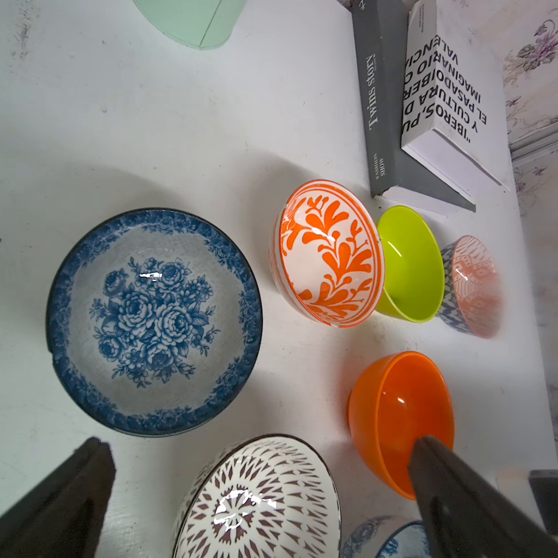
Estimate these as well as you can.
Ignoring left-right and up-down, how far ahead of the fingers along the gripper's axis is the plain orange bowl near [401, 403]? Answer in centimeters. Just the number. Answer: 16.5
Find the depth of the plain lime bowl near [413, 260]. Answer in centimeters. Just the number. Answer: 35.8
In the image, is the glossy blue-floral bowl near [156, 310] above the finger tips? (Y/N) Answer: Y
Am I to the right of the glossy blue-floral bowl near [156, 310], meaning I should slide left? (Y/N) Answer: Y
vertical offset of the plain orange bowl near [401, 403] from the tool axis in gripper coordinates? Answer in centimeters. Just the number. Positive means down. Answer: 16.4
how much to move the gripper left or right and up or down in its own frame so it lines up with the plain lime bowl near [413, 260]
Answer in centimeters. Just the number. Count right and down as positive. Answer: [17.1, 6.0]
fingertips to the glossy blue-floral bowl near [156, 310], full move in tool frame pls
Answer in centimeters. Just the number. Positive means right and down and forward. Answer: [-7.5, 3.1, 12.2]
